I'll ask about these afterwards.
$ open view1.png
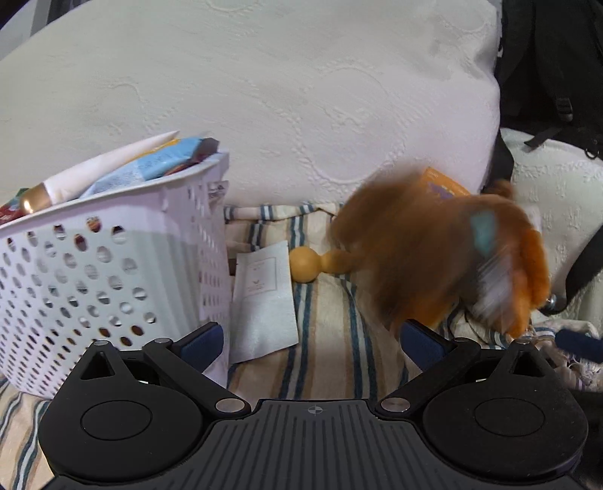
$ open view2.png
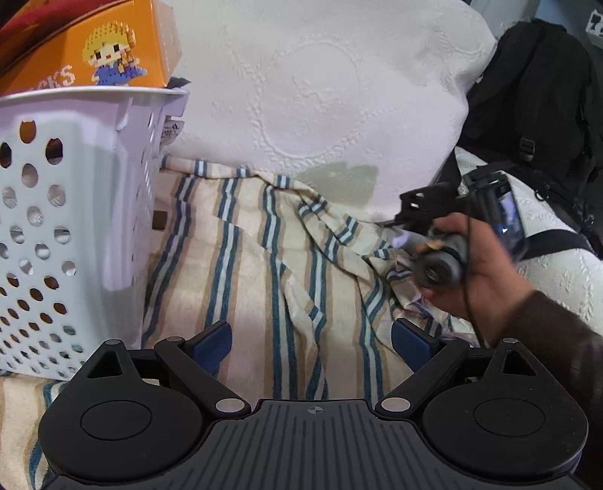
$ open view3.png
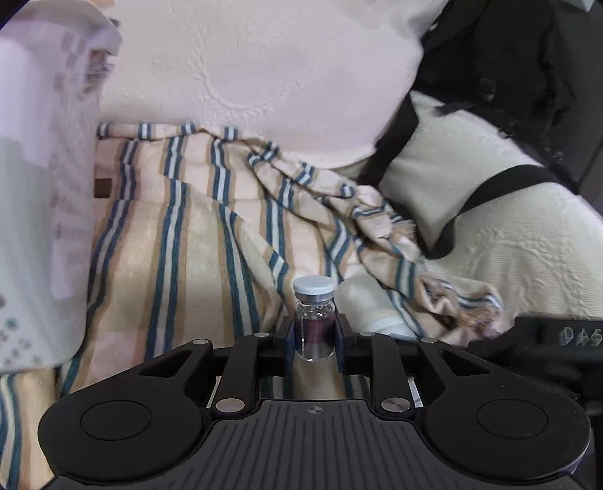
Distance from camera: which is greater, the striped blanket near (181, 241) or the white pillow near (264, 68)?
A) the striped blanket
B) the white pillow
B
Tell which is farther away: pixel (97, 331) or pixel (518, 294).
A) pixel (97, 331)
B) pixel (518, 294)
B
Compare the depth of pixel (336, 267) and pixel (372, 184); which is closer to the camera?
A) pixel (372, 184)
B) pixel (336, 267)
B
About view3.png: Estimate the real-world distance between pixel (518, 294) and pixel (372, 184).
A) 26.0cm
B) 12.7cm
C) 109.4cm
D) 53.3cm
A
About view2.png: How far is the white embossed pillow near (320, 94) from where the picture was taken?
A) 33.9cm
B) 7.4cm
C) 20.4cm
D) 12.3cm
A
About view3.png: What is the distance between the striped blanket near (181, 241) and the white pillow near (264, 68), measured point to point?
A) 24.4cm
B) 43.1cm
A
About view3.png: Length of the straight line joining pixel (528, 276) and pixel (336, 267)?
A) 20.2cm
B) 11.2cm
A
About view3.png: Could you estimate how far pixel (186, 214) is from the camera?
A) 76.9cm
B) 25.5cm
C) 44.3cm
B
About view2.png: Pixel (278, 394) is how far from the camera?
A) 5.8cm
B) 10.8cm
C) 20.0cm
C
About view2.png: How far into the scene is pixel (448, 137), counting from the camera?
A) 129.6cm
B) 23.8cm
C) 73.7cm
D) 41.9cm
D
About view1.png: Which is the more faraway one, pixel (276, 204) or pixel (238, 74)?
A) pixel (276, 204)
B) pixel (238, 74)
A
